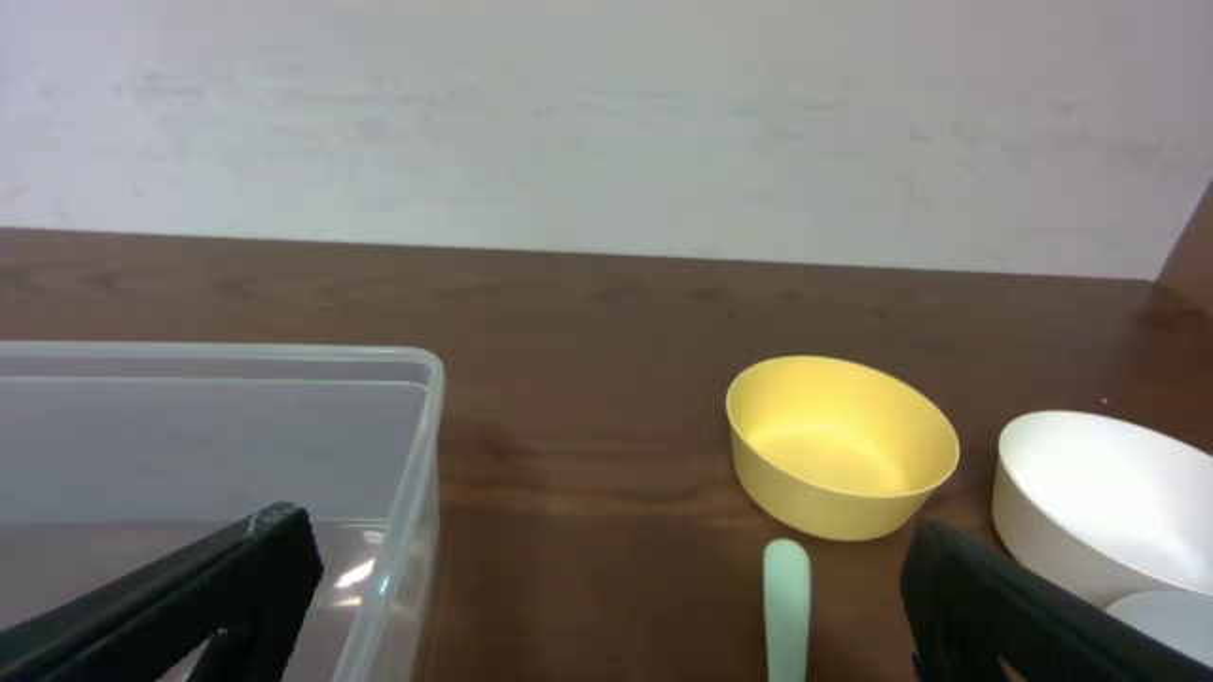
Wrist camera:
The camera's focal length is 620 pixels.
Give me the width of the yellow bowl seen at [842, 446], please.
113 millimeters
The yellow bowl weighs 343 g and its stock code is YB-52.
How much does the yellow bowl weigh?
343 g
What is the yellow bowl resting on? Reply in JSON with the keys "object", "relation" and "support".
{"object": "yellow bowl", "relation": "on", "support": "brown wooden surface"}
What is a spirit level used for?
It is used to check whether a surface is perfectly horizontal or vertical.
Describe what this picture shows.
Two dark gripper fingers reach over a brown wooden surface holding a clear plastic container, a yellow bowl, a white bowl and a pale green rounded stick-like object.
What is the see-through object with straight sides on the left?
It is a clear plastic container.
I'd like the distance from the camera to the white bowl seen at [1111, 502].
331 millimeters
